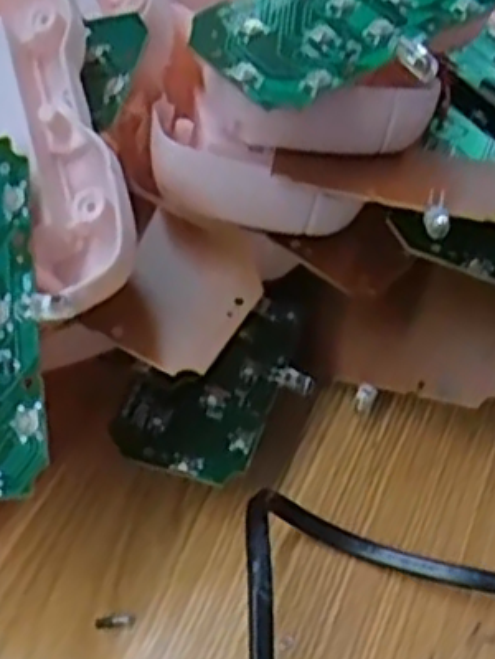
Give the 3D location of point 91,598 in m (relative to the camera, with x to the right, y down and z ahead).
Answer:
(-0.038, 0.065, 0.223)

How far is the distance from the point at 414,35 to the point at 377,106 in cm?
1.7

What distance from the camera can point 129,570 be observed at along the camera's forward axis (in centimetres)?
22.9

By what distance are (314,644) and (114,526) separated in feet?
0.194

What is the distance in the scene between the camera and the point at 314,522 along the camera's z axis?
23.6 cm

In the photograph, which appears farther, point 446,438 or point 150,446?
point 446,438

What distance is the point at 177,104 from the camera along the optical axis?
24.1 cm

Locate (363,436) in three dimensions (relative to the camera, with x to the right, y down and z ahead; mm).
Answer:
(33, 30, 260)

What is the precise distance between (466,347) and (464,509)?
4.4 cm

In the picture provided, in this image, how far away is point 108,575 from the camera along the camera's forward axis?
22.8 centimetres

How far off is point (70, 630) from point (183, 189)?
0.108 metres

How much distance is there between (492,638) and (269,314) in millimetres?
104

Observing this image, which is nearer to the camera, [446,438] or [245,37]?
[245,37]

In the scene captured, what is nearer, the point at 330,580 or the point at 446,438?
the point at 330,580

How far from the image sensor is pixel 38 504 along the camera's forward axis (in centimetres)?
24.1

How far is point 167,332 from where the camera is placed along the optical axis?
0.713 feet

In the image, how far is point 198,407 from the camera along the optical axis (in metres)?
0.243

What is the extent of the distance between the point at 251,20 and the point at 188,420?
0.315 feet

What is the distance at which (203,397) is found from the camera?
24.5 centimetres

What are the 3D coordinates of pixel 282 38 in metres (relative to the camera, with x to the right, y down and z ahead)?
(0.008, -0.064, 0.215)

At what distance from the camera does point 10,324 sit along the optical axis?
192 millimetres
